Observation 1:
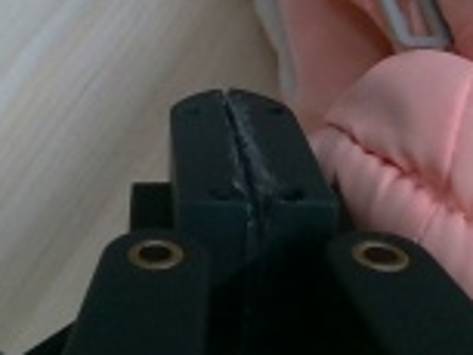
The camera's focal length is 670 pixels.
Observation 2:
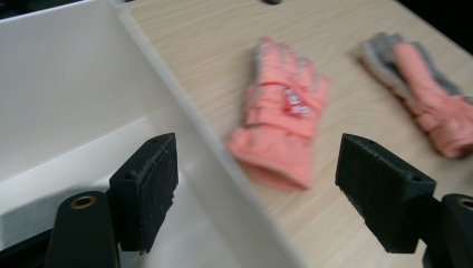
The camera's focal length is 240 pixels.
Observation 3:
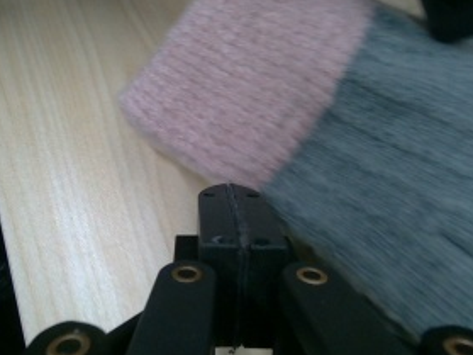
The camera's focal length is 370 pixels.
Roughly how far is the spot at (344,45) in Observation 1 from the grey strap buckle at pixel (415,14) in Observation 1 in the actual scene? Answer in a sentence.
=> The 3D distance between the spot at (344,45) in Observation 1 and the grey strap buckle at pixel (415,14) in Observation 1 comes to 3.7 cm.
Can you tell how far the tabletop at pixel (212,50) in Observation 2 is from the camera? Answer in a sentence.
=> The z-distance from the camera to the tabletop at pixel (212,50) in Observation 2 is 35.9 cm.
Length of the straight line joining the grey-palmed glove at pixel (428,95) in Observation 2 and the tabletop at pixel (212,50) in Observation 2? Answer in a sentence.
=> Between the grey-palmed glove at pixel (428,95) in Observation 2 and the tabletop at pixel (212,50) in Observation 2, the distance is 30.3 cm.
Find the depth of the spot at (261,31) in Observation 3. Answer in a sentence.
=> Along the camera's viewing axis, the spot at (261,31) in Observation 3 is 16.4 cm out.
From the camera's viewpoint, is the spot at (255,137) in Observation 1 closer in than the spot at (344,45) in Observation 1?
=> Yep
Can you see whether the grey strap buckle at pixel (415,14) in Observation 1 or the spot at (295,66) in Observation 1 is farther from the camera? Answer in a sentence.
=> Of the pair the grey strap buckle at pixel (415,14) in Observation 1 and the spot at (295,66) in Observation 1, the one farther out is the spot at (295,66) in Observation 1.
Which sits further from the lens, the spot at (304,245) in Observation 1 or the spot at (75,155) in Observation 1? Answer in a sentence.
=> Of the spot at (75,155) in Observation 1 and the spot at (304,245) in Observation 1, the camera is farther from the spot at (75,155) in Observation 1.
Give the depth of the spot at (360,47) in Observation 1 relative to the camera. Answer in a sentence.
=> From the lens, the spot at (360,47) in Observation 1 is about 16.2 cm away.
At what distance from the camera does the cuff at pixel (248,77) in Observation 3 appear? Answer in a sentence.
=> From where the picture was taken, the cuff at pixel (248,77) in Observation 3 is about 15.4 cm away.
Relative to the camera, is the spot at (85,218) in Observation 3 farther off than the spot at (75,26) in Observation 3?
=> Nope
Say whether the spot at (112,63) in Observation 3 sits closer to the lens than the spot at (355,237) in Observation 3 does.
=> Nope
